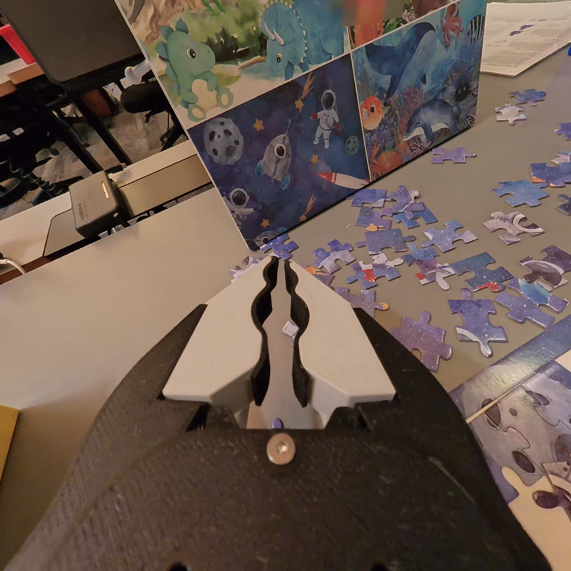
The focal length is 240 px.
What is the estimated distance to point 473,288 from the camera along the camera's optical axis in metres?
0.176

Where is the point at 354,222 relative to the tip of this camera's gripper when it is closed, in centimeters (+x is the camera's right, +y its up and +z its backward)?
(6.8, 4.8, -8.4)

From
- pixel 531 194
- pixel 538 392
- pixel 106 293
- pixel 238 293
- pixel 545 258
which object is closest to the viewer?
pixel 238 293

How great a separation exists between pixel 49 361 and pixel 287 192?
0.267 m

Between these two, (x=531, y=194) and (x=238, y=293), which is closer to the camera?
(x=238, y=293)

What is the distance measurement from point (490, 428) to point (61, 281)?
0.405m

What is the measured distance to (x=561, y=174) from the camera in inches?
8.42

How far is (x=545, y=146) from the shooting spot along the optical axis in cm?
24.0

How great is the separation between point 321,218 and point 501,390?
19.3 centimetres

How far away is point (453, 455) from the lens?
0.053 metres

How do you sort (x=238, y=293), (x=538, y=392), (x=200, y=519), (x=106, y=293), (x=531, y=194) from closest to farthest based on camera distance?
(x=200, y=519) → (x=238, y=293) → (x=538, y=392) → (x=531, y=194) → (x=106, y=293)

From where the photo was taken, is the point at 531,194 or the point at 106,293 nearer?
the point at 531,194

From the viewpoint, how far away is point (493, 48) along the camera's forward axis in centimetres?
37.4

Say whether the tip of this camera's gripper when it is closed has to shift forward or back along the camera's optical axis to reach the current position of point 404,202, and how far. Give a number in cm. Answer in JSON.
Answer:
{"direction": "forward", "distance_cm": 8.0}

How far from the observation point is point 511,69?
328 millimetres

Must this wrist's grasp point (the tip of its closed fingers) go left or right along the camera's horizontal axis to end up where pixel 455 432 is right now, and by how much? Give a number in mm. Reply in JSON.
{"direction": "right", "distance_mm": 40}

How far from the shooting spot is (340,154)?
0.232 m

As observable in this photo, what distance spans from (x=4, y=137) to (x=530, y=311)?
222.7 cm

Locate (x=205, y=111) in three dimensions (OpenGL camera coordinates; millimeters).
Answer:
(-59, 127, -175)

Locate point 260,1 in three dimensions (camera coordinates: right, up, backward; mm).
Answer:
(-17, 192, -162)

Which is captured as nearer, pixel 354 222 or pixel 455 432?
pixel 455 432

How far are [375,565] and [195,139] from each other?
224 mm

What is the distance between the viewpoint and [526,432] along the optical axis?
0.417 feet

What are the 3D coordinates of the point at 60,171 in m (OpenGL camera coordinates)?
(-2.146, 1.092, -2.289)

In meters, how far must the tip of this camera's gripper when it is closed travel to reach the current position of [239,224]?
0.091

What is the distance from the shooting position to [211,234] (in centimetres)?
27.0

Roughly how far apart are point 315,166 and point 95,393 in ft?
0.885
